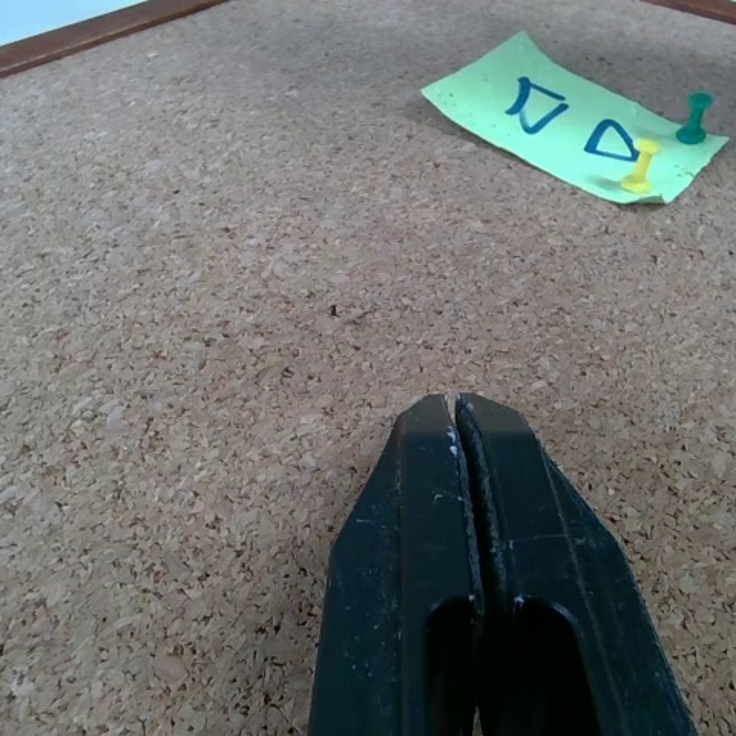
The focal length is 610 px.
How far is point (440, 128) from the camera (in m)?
0.177
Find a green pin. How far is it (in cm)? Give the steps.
Location: (696, 117)
Edge pixels: (687, 144), (705, 92)
Size in pixels = √((705 − 687)² + (144 − 92)²) = 55 px
True size ≈ 1.6 cm
Depth = focal length × true size / size in pixels = 610 × 1.6 / 55 = 17.7 cm
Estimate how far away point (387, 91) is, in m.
0.190
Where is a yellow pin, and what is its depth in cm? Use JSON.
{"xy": [641, 167], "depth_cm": 16.5}
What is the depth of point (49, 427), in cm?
10.7
